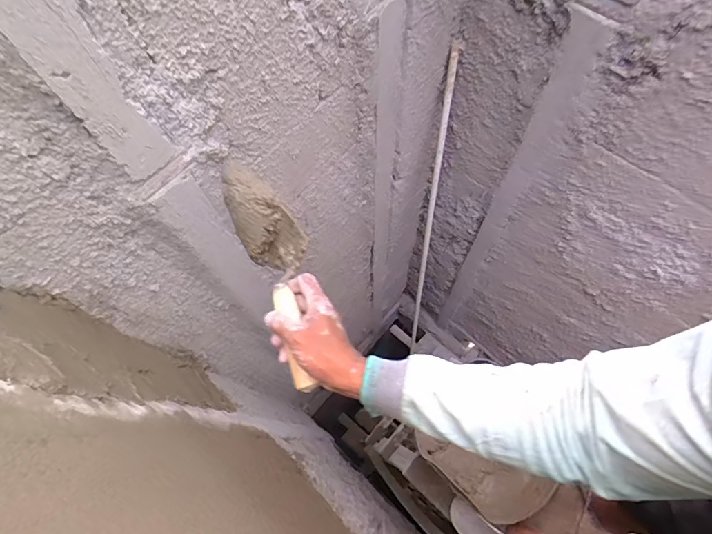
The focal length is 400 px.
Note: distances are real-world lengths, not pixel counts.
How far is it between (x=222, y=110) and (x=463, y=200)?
108.1 centimetres

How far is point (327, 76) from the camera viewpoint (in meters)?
0.78

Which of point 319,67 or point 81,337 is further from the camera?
point 319,67

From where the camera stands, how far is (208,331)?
1033mm

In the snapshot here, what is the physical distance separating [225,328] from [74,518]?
0.80m

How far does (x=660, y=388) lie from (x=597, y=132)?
862 mm

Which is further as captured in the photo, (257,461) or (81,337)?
(257,461)

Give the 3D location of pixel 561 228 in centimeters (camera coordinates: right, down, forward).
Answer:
(64.5, -12.2, 126.7)

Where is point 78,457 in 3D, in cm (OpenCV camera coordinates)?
(-25.9, 17.9, 37.9)

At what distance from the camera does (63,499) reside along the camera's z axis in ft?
1.06

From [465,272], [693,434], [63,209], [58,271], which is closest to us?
[693,434]

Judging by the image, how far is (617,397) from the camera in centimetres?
32.5

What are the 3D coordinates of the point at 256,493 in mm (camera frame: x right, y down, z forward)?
(-170, 387, 692)

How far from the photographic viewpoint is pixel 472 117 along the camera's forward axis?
3.986 ft

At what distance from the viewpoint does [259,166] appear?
0.80m

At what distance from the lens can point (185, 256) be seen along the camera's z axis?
78.3 centimetres

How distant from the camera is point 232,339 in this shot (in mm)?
1189

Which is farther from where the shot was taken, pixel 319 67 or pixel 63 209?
pixel 319 67

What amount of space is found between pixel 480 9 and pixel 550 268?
35.03 inches

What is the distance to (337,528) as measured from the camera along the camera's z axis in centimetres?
91.9

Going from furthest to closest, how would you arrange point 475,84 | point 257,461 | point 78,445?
point 475,84, point 257,461, point 78,445

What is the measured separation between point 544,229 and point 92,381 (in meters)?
1.28

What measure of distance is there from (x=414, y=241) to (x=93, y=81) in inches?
67.08
